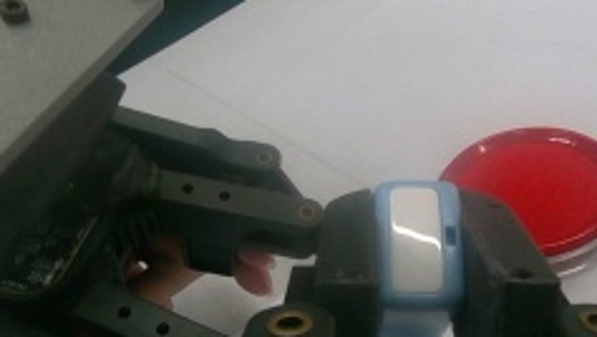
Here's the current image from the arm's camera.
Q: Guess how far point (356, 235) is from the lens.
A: 0.087 meters from the camera.
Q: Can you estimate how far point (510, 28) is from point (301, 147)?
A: Roughly 0.155 meters in a straight line.
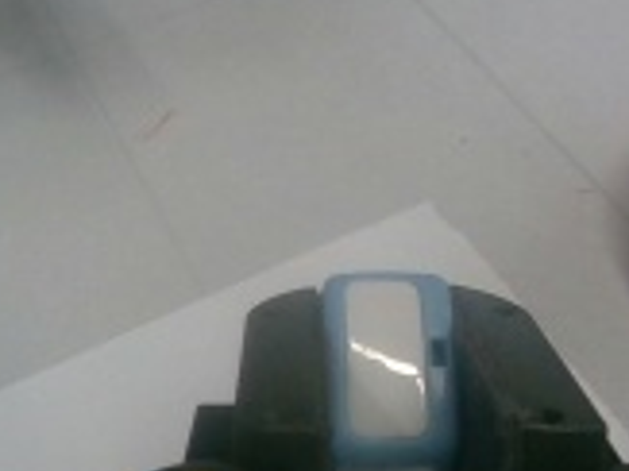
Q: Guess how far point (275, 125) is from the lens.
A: 0.214 meters from the camera.
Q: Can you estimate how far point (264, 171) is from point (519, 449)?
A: Roughly 0.140 meters in a straight line.
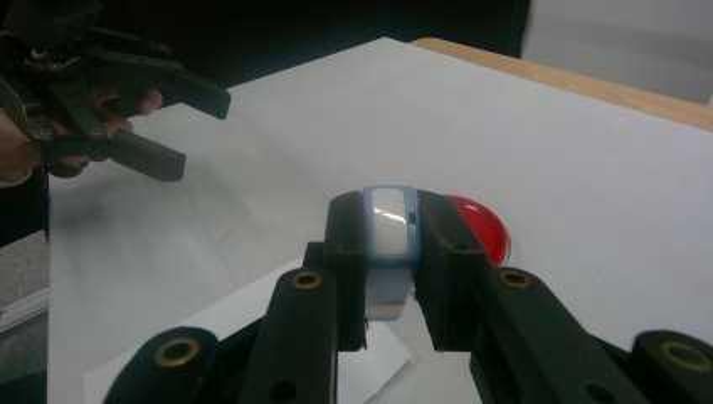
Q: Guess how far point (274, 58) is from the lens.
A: 0.880 meters from the camera.
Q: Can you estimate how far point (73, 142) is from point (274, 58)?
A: Roughly 0.748 meters in a straight line.
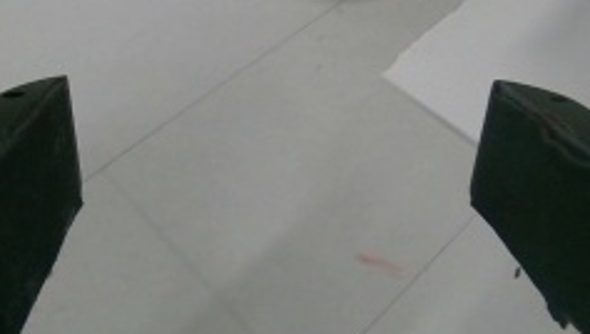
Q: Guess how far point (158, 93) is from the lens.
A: 0.188 meters from the camera.
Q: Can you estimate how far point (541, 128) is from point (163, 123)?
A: Roughly 0.125 meters in a straight line.
